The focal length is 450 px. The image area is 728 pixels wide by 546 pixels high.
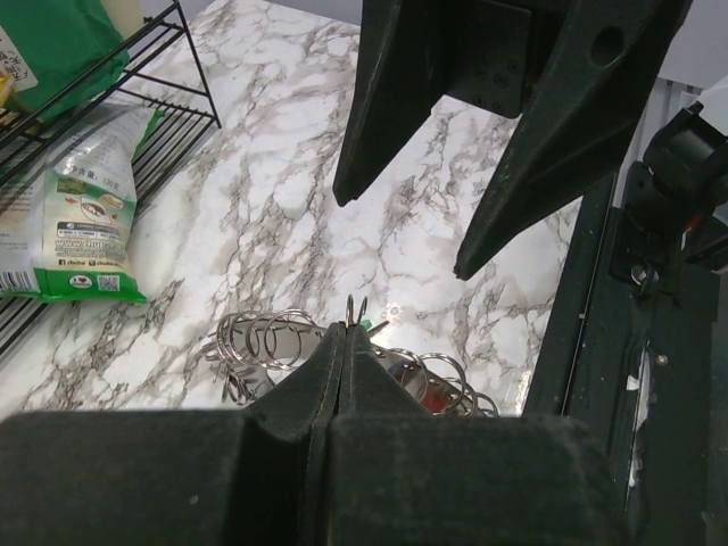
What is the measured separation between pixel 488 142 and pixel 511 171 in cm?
51.4

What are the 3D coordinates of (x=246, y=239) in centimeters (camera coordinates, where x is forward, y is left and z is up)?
(51.9, 14.1, 4.5)

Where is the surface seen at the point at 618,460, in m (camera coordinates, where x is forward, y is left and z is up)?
(0.394, -0.224, -0.162)

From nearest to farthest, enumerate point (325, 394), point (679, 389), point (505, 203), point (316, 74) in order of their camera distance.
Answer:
1. point (325, 394)
2. point (505, 203)
3. point (679, 389)
4. point (316, 74)

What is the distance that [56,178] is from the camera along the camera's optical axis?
423 millimetres

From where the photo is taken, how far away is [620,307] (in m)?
0.478

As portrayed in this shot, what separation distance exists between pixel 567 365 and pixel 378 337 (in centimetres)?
19.1

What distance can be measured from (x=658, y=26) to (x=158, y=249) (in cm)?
50.3

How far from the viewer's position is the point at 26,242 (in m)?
0.401

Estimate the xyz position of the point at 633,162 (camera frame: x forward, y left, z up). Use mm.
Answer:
(598, -360, 158)

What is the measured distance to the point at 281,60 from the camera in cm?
71.2

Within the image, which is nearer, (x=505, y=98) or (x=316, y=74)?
(x=505, y=98)

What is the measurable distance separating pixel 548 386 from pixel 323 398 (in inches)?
15.81

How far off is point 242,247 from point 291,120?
228 millimetres

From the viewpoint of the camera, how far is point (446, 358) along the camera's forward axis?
17.45 inches

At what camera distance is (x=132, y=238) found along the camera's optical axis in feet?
1.698

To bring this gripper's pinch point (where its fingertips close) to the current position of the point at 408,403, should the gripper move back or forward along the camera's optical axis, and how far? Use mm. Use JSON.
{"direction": "back", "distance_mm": 67}

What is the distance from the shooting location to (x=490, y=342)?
45.4 centimetres

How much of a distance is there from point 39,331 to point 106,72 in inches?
10.67

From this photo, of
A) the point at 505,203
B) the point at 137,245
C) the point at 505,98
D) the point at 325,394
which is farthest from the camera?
the point at 137,245

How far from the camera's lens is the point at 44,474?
0.100ft

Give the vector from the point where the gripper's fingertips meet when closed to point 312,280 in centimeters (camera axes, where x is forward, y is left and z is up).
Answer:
(34.1, 5.4, 1.7)

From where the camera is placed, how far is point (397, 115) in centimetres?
18.3

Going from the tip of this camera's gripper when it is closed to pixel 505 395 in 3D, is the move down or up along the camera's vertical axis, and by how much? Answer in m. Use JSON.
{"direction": "down", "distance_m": 0.093}

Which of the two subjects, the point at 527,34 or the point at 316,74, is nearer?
the point at 527,34

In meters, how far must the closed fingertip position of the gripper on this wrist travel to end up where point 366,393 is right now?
0.062

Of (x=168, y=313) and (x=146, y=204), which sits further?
(x=146, y=204)
